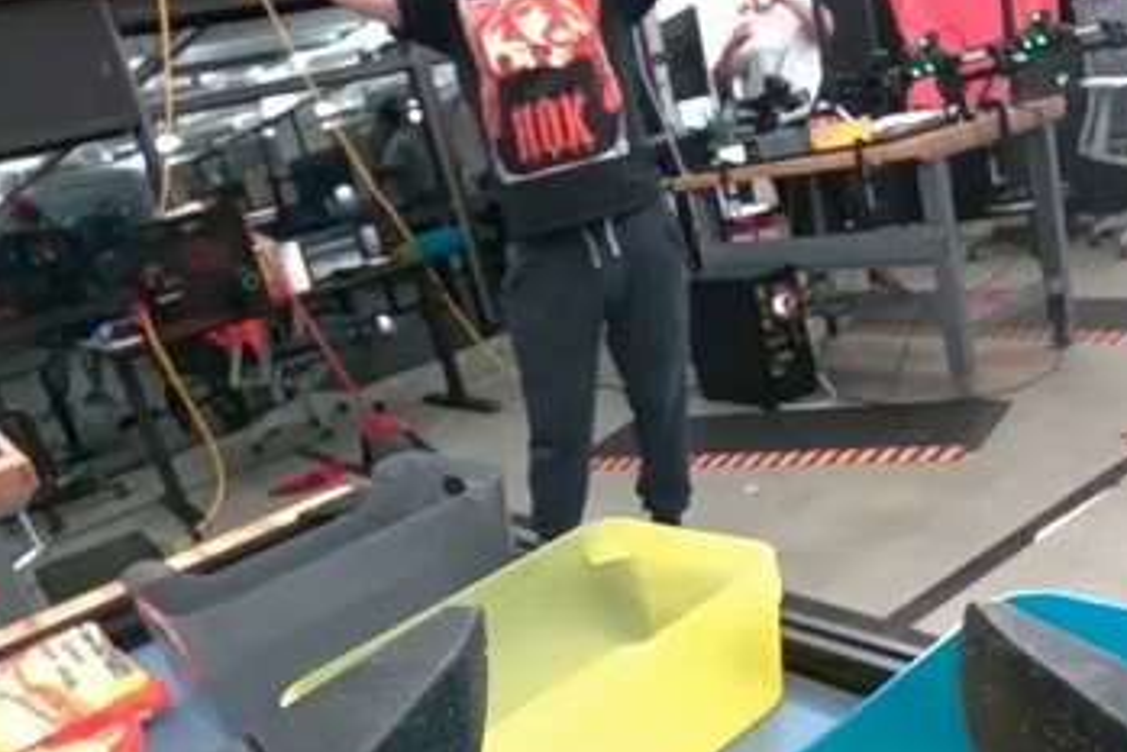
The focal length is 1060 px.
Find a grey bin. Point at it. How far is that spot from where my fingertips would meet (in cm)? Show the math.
Where the fingertips would meet: at (758, 663), depth ≈ 10.9 cm
Grey bin: at (250, 621), depth ≈ 50.4 cm
Ahead = object depth - fingertip depth = 50.4 - 10.9 = 39.5 cm
Right of the fingertips ≈ -20.4 cm
Down from the fingertips ≈ 4.7 cm
Total distance = sqrt(ahead^2 + right^2 + down^2) = sqrt(39.5^2 + (-20.4)^2 + 4.7^2) = 44.7 cm
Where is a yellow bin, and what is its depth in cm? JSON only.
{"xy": [631, 614], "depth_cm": 52.0}
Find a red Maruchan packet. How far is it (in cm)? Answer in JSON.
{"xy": [69, 685], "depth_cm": 56.1}
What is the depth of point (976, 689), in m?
0.105
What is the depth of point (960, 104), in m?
3.254
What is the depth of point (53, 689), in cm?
55.8
